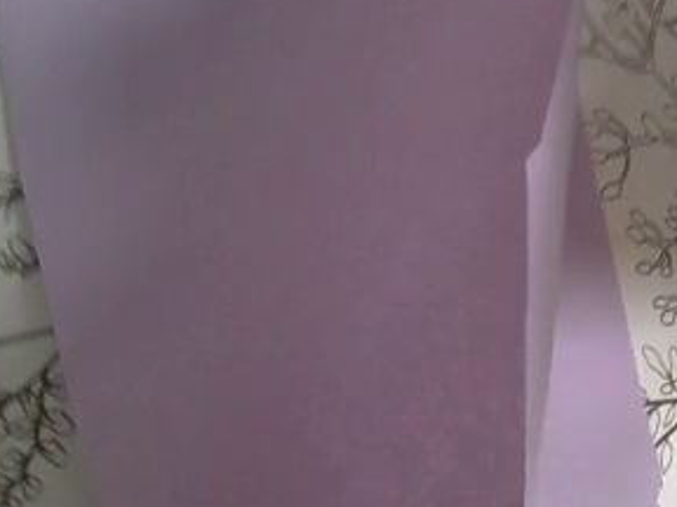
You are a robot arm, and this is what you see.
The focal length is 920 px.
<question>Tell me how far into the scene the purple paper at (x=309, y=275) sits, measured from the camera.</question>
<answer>approximately 13.7 centimetres</answer>
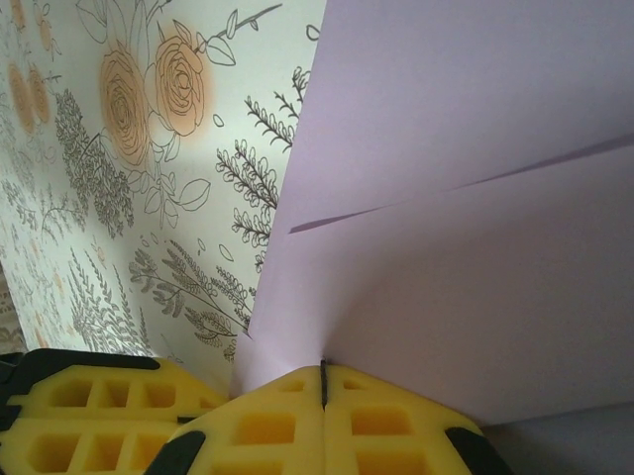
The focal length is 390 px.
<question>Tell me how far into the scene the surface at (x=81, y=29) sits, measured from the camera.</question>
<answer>approximately 14.2 centimetres</answer>
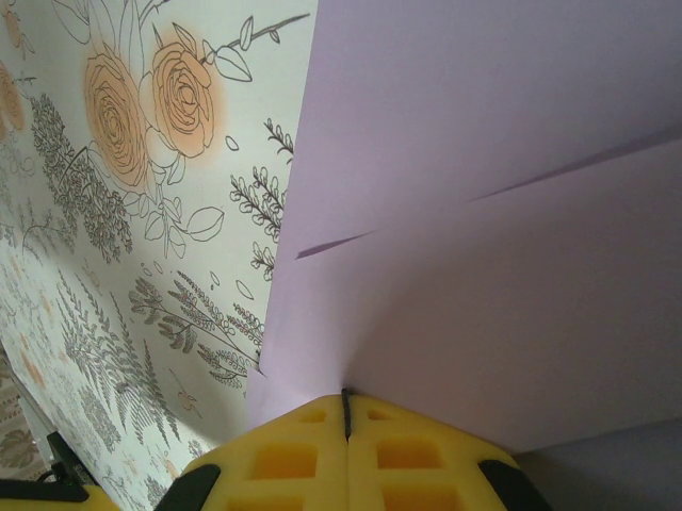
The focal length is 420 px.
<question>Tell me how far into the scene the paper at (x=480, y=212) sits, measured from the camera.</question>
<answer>approximately 6.0 centimetres</answer>
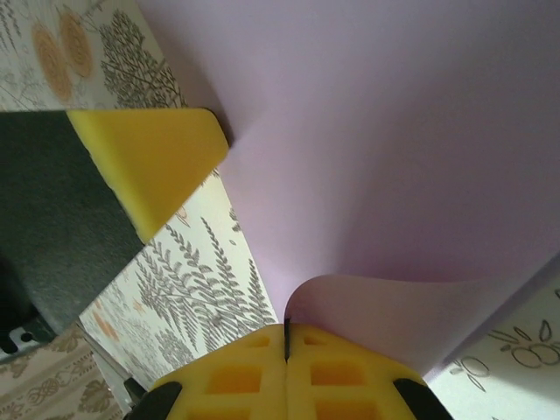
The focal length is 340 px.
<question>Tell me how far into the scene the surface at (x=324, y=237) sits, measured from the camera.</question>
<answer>approximately 9.8 centimetres</answer>
